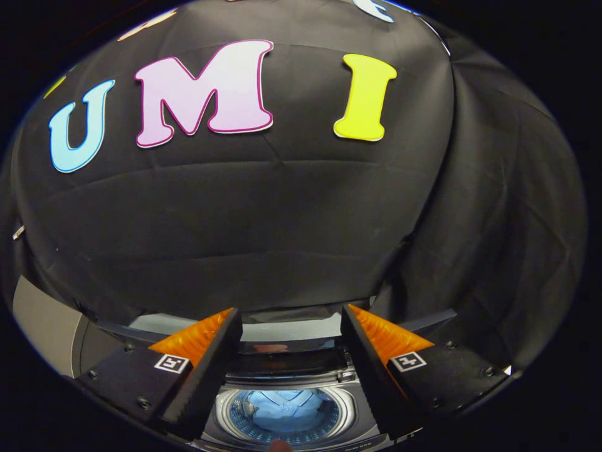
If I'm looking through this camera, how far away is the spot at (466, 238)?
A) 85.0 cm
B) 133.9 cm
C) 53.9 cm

C) 53.9 cm

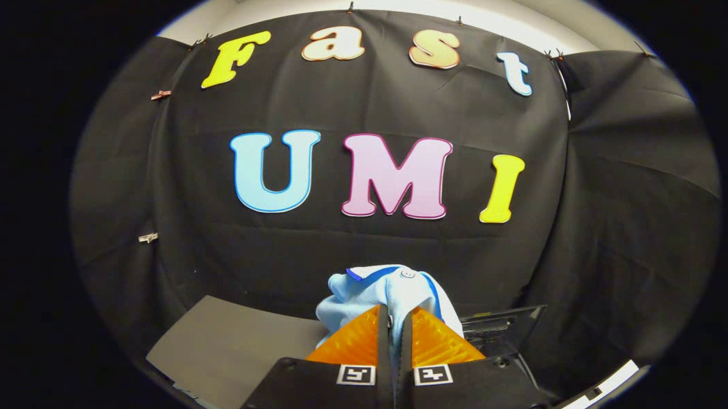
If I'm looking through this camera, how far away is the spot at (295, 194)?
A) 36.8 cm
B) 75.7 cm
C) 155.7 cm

B) 75.7 cm

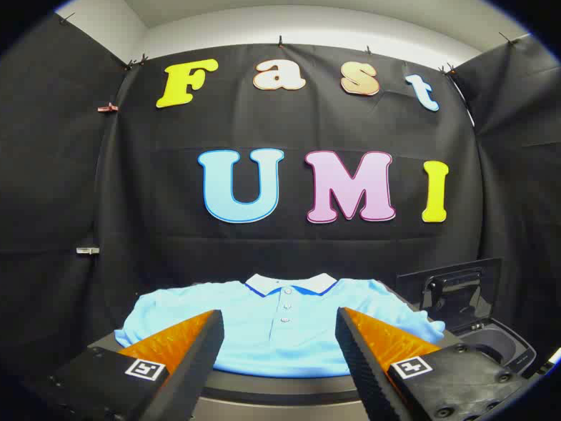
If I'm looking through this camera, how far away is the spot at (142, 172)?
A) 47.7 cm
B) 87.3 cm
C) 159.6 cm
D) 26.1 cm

B) 87.3 cm

